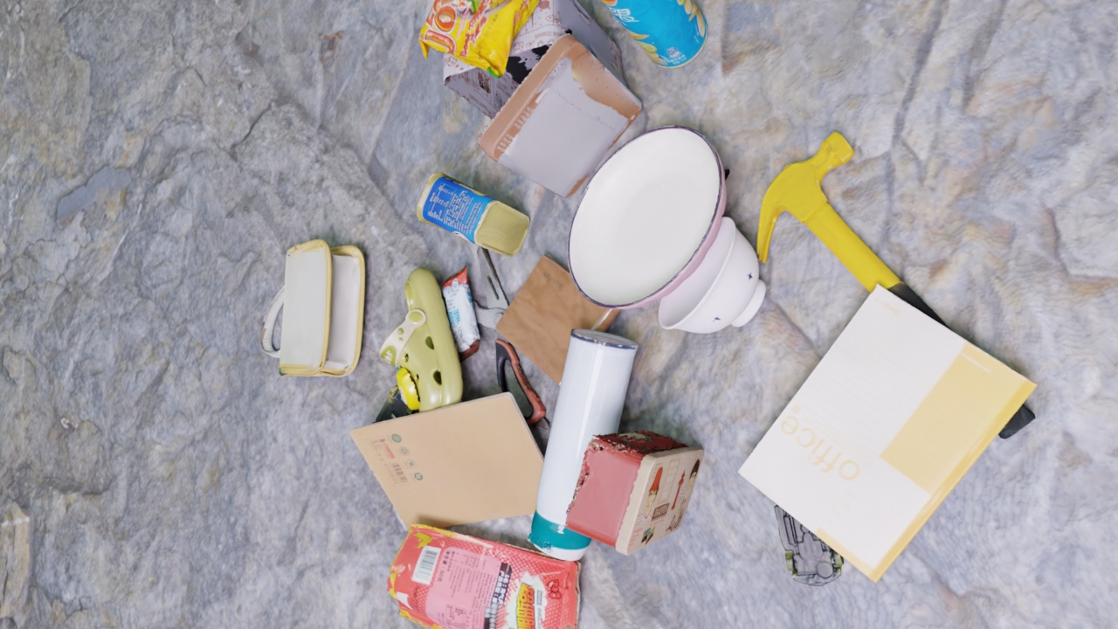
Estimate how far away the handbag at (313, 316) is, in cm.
100.7
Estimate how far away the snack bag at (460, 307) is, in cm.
89.5
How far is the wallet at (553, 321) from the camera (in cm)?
84.3
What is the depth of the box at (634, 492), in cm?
72.2
